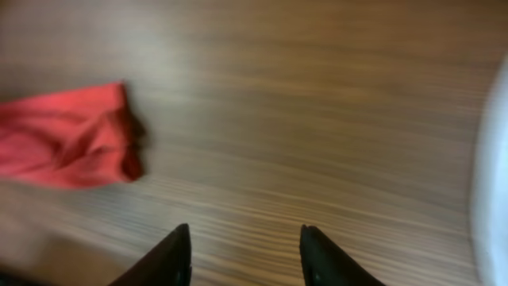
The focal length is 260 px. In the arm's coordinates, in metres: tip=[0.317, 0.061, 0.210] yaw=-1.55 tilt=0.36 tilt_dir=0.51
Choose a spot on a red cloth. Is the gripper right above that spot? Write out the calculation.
Red cloth: pixel (66, 138)
Where the gripper would land: (284, 151)
Offset right in the image ~ -0.306 m
Offset up in the image ~ 0.007 m
Image right, in the arm's axes = (cos(yaw), sin(yaw)) = (cos(-1.55), sin(-1.55)) = (0.021, -1.000)
Image up, in the arm's axes = (-sin(yaw), cos(yaw)) = (1.000, 0.021)
Move = offset right * image right + offset up * image up = -0.306 * (0.021, -1.000) + 0.007 * (1.000, 0.021) = (0.001, 0.306) m
Goal = tip + move = (0.317, 0.061) + (0.001, 0.306) = (0.318, 0.367) m
Distance to move = sqrt(0.001**2 + 0.306**2) = 0.306 m
Lined up (within 0.02 m)? 0.306 >= 0.02, so no
